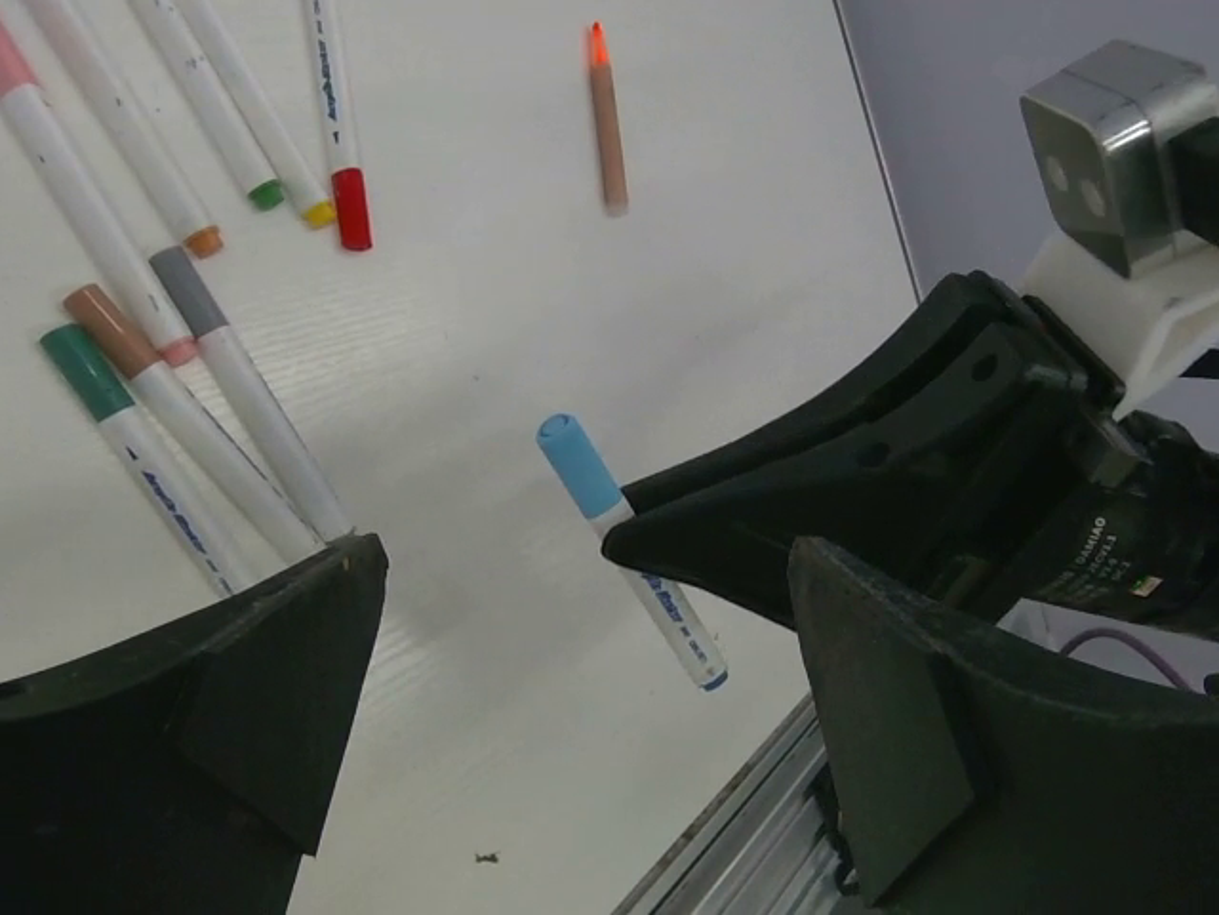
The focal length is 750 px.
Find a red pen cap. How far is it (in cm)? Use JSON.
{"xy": [349, 182], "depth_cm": 29.4}
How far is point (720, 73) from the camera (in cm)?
47.5
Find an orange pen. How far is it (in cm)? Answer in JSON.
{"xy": [599, 56], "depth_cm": 39.8}
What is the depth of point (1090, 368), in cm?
17.4
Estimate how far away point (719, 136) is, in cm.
46.8
